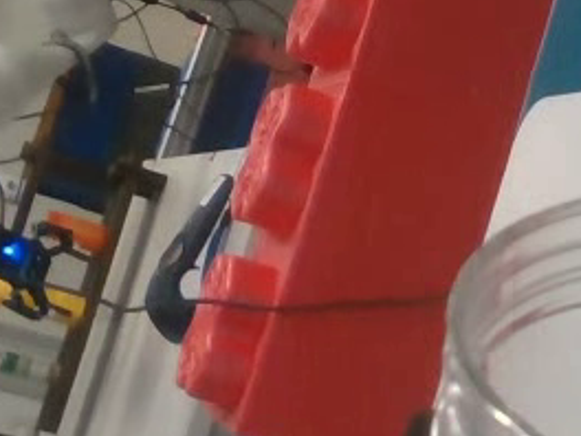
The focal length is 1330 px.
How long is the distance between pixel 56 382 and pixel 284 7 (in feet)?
2.184

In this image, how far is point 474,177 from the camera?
1010 mm

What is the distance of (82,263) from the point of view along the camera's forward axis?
2.102m

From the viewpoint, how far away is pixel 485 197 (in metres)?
1.011

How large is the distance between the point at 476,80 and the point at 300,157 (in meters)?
0.148

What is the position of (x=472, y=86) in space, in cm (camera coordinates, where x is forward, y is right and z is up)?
(101.2, 13.9, 10.1)

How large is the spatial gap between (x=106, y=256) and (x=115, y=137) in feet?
5.354

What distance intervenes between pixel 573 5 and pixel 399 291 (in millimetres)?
263

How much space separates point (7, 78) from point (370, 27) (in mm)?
710

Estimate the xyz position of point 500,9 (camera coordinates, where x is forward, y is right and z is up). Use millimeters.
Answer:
(1019, 162, 161)

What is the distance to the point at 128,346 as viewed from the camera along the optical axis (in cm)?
192.3

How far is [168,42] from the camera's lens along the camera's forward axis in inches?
148.34

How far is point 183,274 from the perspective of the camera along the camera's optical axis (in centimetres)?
148.4

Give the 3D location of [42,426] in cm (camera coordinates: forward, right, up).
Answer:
(207.5, -37.7, -31.9)

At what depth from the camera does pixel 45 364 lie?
81.88 inches

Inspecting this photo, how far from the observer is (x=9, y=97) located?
159.6cm

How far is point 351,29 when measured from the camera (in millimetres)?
1013

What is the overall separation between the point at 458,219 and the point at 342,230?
92 millimetres
